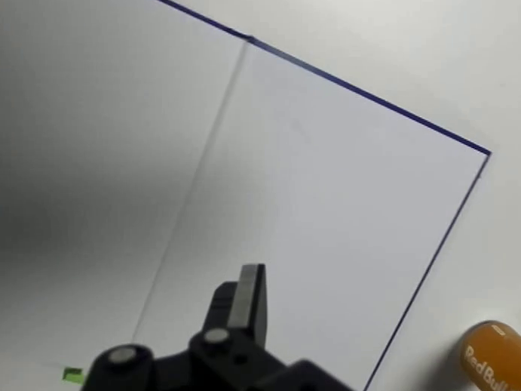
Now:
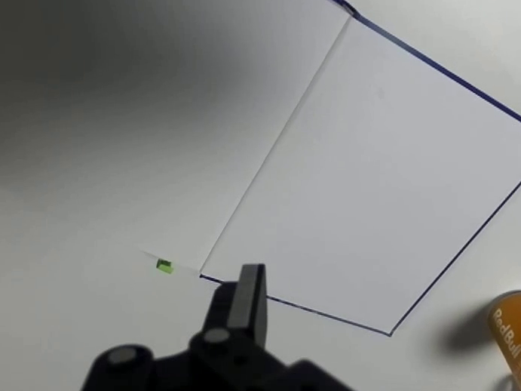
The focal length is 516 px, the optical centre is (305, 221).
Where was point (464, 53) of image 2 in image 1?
[377, 68]
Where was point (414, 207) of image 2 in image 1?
[356, 247]
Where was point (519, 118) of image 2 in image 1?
[447, 131]
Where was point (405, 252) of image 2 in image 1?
[356, 301]
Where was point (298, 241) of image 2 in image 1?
hidden
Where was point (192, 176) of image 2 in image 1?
[89, 256]
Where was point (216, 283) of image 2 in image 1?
hidden
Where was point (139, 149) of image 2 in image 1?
[14, 234]
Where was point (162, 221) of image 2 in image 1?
[59, 319]
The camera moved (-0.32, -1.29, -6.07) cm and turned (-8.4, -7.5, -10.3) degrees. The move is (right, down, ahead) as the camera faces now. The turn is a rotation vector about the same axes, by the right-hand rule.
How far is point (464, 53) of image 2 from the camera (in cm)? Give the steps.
Same point in image 1: (377, 68)
Lens distortion: small
Without the rotation = (377, 68) rotated by (8.4, 7.5, 10.3) degrees = (490, -1)
Shift in y = -1 - 53 = -54 px
Pixels from centre = -1 - 221 = -222 px
Depth = (focal length * move down - pixels from centre * move ahead) / shift = (516 * (-1.29) - (-222) * (-6.07)) / (-54) = (-665.64 - 1347.54) / (-54) = -2013.18 / (-54) = 37.3 cm
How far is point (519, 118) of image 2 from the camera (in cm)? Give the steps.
Same point in image 1: (447, 131)
Lens distortion: small
Without the rotation = (447, 131) rotated by (8.4, 7.5, 10.3) degrees = (551, 80)
Shift in y = 80 - 118 = -38 px
Pixels from centre = 80 - 221 = -141 px
Depth = (focal length * move down - pixels from centre * move ahead) / shift = (516 * (-1.29) - (-141) * (-6.07)) / (-38) = (-665.64 - 855.87) / (-38) = -1521.51 / (-38) = 40.0 cm
